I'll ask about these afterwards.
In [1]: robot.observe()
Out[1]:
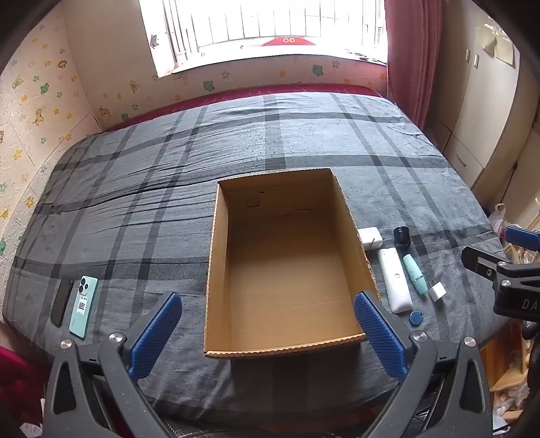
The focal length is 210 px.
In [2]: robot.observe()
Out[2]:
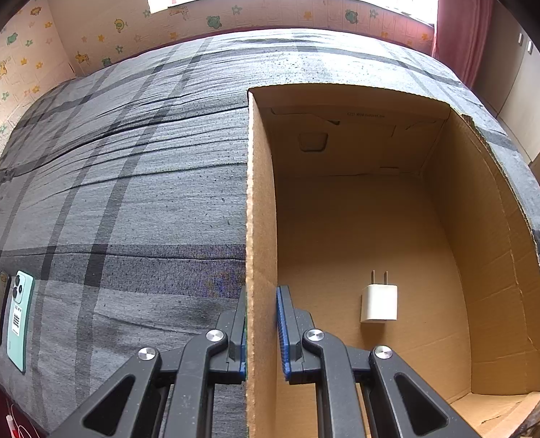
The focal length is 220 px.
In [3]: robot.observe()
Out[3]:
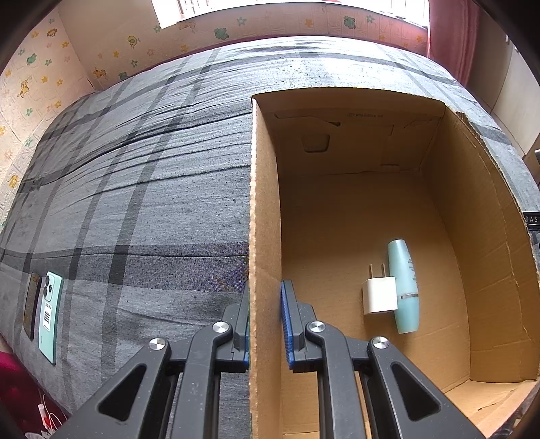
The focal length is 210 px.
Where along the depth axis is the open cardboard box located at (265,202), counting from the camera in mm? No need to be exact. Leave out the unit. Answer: 118
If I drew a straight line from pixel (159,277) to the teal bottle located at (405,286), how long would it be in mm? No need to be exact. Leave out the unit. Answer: 243
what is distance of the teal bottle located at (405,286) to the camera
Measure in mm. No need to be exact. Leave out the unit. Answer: 144
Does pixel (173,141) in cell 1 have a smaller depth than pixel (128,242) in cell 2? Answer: No.
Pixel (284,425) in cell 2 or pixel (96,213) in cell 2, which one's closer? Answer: pixel (284,425) in cell 2
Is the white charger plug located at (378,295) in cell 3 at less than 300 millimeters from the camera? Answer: Yes.
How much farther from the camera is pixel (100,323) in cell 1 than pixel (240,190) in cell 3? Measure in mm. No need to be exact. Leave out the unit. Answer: 76
